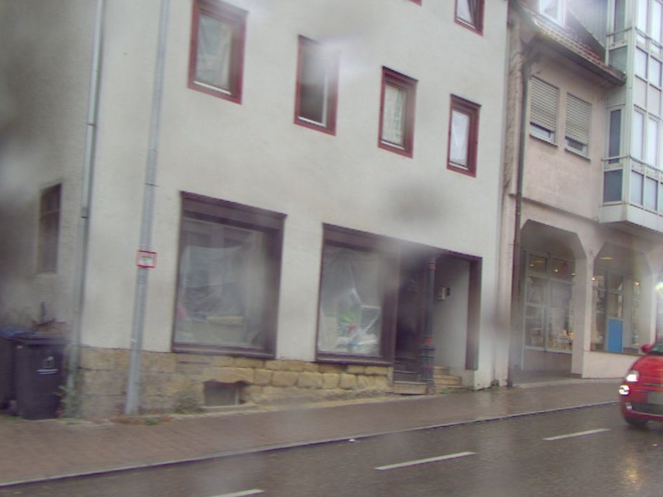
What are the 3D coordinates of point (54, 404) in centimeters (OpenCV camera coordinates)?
(-355, 191, 839)

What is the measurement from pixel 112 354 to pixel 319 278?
3.90 metres

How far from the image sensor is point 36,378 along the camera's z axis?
26.9ft

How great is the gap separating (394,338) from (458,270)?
2.04 metres

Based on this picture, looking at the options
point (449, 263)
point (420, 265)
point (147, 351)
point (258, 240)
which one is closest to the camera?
point (147, 351)

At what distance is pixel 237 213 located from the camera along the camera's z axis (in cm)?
1021

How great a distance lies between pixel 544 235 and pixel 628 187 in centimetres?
205

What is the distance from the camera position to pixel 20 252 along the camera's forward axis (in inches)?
414

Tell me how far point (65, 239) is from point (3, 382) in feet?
6.71

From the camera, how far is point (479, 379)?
1412 cm

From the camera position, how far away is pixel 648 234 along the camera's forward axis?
753 inches

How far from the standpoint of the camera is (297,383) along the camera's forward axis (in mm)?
10908

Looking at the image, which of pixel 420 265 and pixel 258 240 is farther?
pixel 420 265

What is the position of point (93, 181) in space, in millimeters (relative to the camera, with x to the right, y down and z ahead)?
(-3096, -844, 8714)

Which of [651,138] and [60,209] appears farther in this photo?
[651,138]

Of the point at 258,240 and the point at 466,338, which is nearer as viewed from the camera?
the point at 258,240

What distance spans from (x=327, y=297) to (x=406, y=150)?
9.93 ft

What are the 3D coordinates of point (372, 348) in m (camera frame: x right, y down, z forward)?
(0.68, 1.69, 12.38)

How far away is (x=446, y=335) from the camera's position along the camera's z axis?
14378 mm

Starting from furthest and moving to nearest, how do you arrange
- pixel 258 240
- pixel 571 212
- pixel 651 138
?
pixel 651 138
pixel 571 212
pixel 258 240

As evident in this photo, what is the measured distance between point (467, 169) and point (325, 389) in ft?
17.8

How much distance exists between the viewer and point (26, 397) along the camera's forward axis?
8.18m

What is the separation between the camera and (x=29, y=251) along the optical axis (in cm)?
1013
